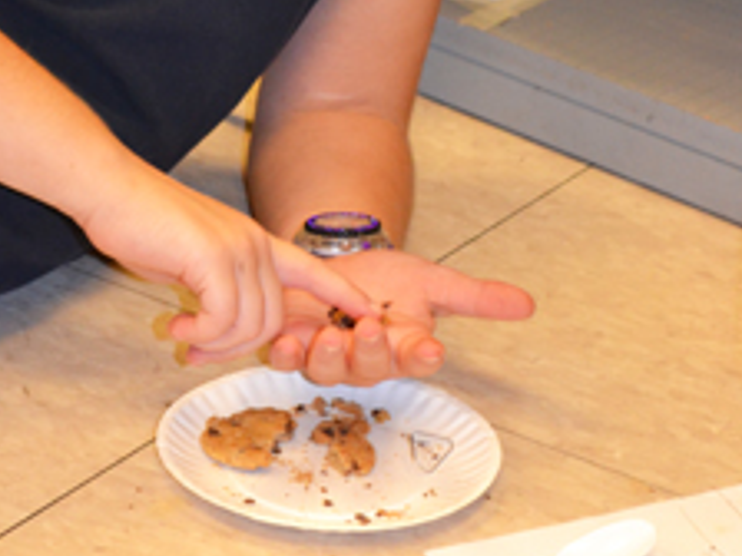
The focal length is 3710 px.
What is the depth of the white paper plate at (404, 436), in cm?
164.2
